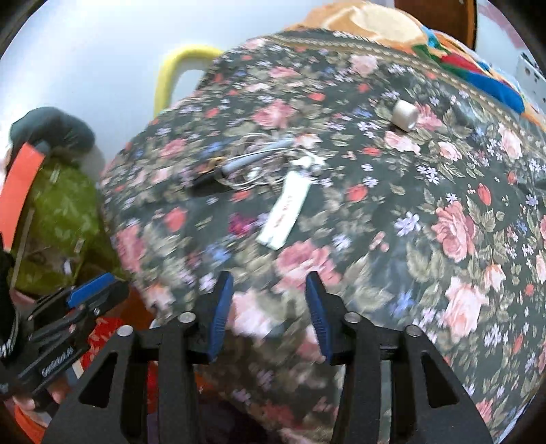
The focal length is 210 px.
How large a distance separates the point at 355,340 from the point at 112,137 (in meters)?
1.11

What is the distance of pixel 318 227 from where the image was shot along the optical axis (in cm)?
19.3

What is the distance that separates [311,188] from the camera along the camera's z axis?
0.21 meters

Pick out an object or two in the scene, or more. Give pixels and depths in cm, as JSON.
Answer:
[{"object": "pen", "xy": [253, 159], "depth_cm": 22.3}, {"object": "small purple scrap", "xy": [241, 224], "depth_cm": 21.9}, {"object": "white paper slip", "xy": [285, 213], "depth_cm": 20.7}, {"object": "small white cylinder", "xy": [405, 116], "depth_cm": 19.1}, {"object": "table", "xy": [444, 239], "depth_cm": 14.6}]

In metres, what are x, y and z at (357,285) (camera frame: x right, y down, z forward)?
(0.075, 0.049, 0.158)

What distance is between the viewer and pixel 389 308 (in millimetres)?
141

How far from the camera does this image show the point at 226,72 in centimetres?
36.7

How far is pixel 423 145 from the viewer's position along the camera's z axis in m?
0.19

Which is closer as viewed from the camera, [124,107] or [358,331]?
[358,331]

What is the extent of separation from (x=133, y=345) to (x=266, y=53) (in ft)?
1.71

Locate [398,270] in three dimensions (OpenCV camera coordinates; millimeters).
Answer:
(113, 38, 151)

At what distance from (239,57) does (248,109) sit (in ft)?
0.69

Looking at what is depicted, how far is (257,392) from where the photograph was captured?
161mm

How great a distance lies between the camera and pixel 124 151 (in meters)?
0.35

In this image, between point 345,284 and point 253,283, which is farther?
point 253,283

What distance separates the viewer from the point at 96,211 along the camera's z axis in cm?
58.8

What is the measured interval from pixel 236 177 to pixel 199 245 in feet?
0.29

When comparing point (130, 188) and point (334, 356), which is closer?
point (334, 356)
